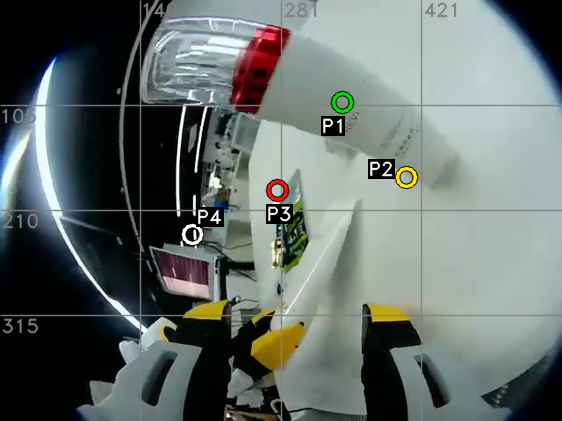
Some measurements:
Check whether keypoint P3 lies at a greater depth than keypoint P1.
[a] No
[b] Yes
b
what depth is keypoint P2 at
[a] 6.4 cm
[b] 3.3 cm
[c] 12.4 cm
c
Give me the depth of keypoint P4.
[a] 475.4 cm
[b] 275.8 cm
a
